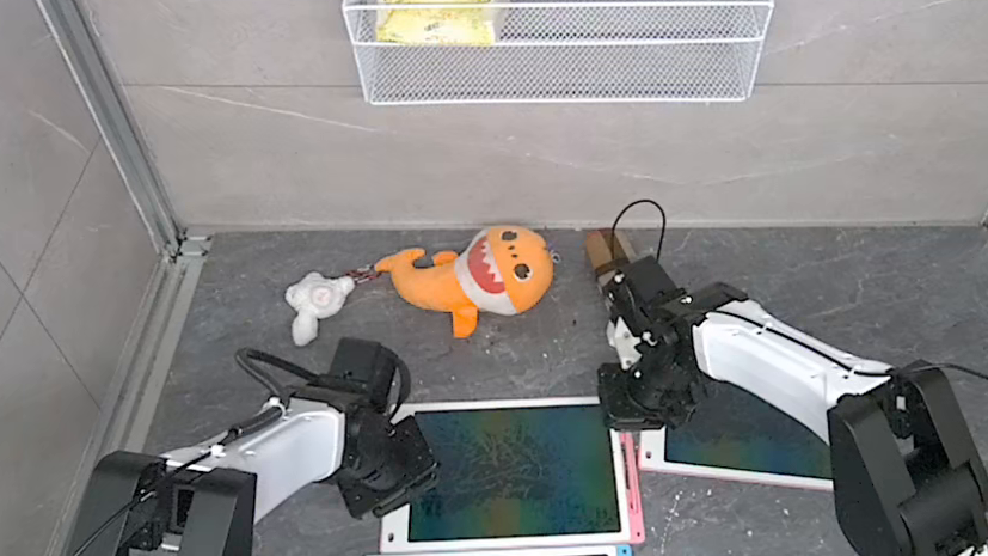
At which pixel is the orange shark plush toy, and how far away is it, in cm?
(499, 269), 107.0 cm
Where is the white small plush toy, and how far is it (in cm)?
(313, 299), 110.0 cm
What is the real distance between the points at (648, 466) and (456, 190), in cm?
47.5
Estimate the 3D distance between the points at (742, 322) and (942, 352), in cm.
49.6
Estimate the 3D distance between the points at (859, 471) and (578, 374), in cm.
51.2
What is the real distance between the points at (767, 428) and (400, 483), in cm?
43.1
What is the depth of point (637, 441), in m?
1.007
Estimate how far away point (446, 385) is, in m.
1.067
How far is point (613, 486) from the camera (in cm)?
97.5
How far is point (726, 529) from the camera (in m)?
0.949
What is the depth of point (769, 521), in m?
0.951
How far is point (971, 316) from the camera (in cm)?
114.1
